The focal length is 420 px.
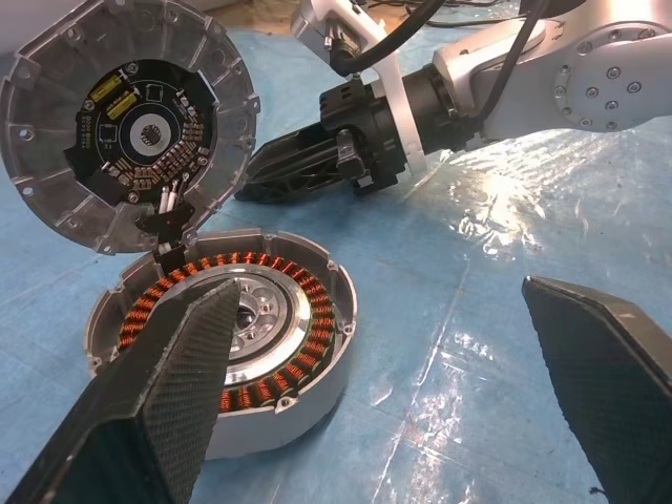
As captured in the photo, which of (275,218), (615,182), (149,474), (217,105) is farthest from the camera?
(615,182)

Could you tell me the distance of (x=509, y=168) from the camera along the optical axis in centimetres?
29.0

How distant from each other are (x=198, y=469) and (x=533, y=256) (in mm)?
197

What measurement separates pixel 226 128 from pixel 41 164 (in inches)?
2.44

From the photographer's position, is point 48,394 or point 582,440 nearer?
point 582,440

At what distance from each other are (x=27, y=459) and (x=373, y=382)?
0.123m

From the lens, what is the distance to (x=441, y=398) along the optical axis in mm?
159

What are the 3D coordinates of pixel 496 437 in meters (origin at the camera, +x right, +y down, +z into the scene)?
(0.057, 0.067, 0.147)

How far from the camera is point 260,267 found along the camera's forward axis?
6.57 inches

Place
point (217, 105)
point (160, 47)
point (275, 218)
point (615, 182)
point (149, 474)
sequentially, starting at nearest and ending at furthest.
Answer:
point (149, 474), point (160, 47), point (217, 105), point (275, 218), point (615, 182)

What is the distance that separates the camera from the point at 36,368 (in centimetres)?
16.1

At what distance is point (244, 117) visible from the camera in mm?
157

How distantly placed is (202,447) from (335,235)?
0.165 m

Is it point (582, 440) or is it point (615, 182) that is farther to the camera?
point (615, 182)

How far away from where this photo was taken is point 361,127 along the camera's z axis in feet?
0.736

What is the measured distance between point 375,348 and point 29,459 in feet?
0.425

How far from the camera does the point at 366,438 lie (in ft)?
0.483

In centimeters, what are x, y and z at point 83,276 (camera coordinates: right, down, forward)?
(-12.6, 1.1, 20.2)

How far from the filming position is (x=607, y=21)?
0.564ft

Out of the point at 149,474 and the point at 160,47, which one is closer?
the point at 149,474

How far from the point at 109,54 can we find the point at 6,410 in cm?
13.1

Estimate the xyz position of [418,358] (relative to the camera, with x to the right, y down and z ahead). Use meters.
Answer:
(0.034, 0.044, 0.173)

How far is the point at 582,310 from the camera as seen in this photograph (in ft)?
0.256
